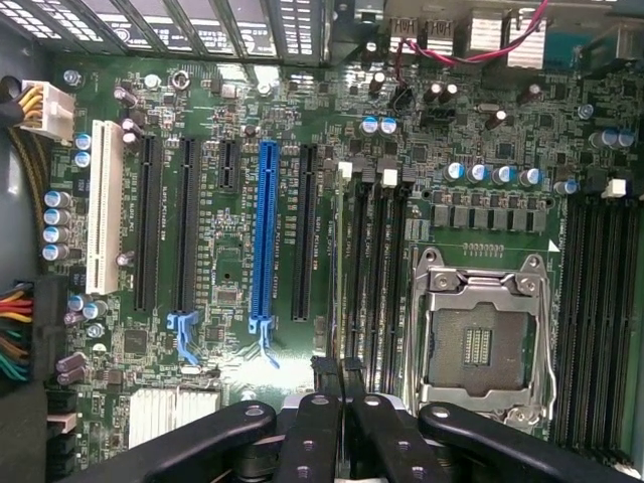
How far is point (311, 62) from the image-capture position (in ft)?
0.665

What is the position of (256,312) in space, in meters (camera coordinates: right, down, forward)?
(-0.033, 0.034, 0.201)

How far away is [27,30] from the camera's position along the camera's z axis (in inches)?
7.26

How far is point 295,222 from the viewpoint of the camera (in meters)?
0.209

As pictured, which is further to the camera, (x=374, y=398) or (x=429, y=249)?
(x=429, y=249)

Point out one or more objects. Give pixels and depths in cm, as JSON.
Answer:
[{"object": "empty socket", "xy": [482, 347], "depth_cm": 21.0}]

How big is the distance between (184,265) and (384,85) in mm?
140

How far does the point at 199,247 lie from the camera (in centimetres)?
20.9

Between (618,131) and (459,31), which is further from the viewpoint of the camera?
(618,131)

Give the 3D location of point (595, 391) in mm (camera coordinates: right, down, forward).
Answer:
(148, 79, 211)

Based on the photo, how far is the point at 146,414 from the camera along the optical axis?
0.202m

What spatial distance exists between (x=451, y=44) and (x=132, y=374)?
0.235 m

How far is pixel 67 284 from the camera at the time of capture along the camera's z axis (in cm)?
20.4

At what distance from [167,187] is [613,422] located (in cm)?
27.0

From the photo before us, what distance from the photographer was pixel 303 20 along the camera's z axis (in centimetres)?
16.2

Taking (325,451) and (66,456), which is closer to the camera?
(325,451)

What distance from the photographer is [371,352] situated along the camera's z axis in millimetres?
210

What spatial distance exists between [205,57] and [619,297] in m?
0.253
